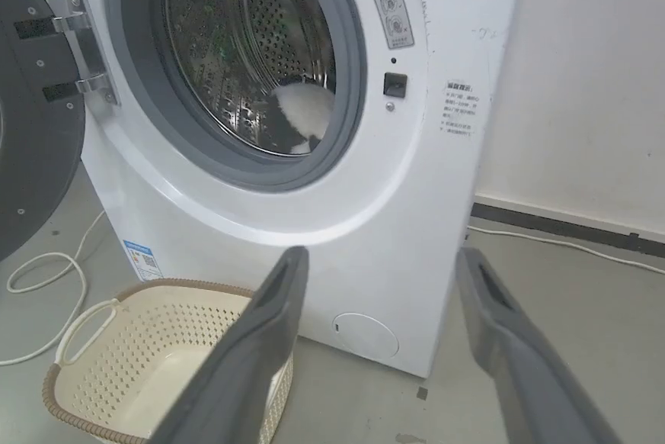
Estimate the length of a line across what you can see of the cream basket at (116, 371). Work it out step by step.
Actual span ~ 23.8 cm
Endpoints: (76, 427), (184, 280)
Span in the image = sqrt((184 - 76)**2 + (427 - 280)**2) = 182 px
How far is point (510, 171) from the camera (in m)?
0.909
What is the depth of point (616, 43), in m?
0.692
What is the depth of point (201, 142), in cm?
53.3
